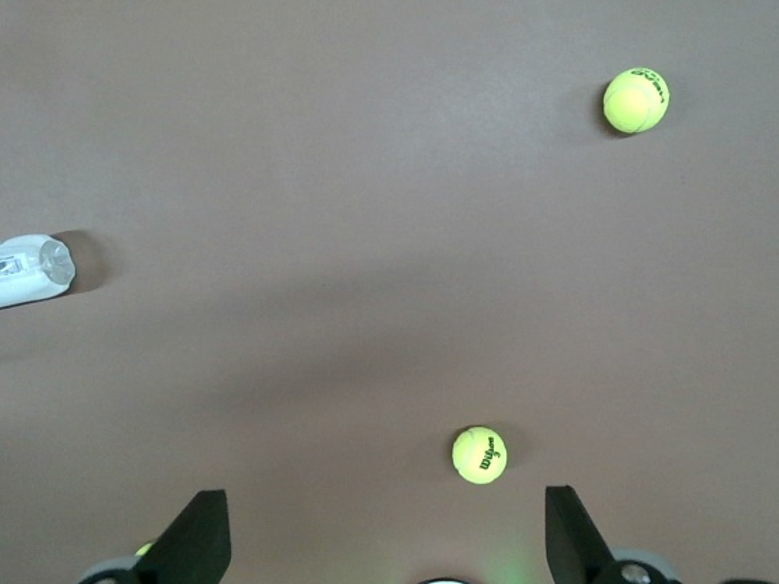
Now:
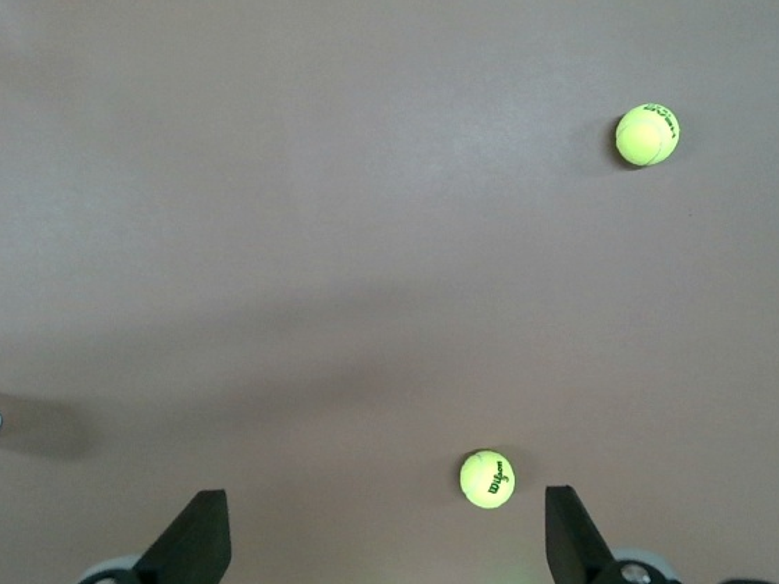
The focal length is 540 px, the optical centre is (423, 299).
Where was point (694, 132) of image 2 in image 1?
[686, 96]
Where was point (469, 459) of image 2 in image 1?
[461, 436]
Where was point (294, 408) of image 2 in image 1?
[285, 388]
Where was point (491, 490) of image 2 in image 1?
[483, 465]
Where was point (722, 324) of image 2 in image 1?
[717, 295]
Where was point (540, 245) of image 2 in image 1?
[528, 218]
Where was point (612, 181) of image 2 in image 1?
[601, 150]
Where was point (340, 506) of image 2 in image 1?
[334, 484]
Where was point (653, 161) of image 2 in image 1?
[642, 128]
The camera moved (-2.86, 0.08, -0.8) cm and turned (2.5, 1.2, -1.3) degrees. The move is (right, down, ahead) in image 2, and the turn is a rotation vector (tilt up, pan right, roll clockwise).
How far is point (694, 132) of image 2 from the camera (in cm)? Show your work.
Match in image 1: (686, 96)
Lens distortion: small
Corrected for the turn = (686, 96) rotated by (-2.5, -1.2, 1.3) degrees = (673, 130)
Disparity in x = 673 - 694 = -21 px
Pixels from centre = 673 - 423 = 250 px
Depth = (focal length * move right - pixels from centre * move ahead) / disparity = (540 * (-2.86) - 250 * (-0.8)) / (-21) = (-1544.4 - (-200)) / (-21) = -1344.4 / (-21) = 64.0 cm
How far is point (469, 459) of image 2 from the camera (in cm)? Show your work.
Match in image 1: (461, 436)
Lens distortion: small
Corrected for the turn = (461, 436) rotated by (-2.5, -1.2, 1.3) degrees = (447, 462)
Disparity in x = 447 - 469 = -22 px
Pixels from centre = 447 - 423 = 24 px
Depth = (focal length * move right - pixels from centre * move ahead) / disparity = (540 * (-2.86) - 24 * (-0.8)) / (-22) = (-1544.4 - (-19.2)) / (-22) = -1525.2 / (-22) = 69.3 cm
